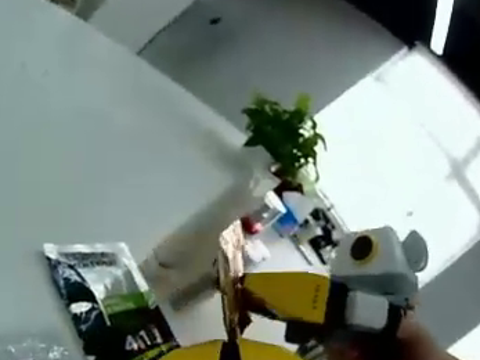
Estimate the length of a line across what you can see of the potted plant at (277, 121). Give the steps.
Real size: about 35.0 cm
Opposite edges: (253, 97), (316, 160)
Size in pixels = sqrt((316 - 253)^2 + (160 - 97)^2) = 89 px
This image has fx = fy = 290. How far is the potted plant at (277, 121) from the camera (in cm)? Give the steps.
Distance = focal length * real size / size in pixels = 290 * 35.0 / 89 = 114.0 cm
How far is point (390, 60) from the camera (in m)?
2.104
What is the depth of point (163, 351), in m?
0.279
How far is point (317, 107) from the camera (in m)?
2.404
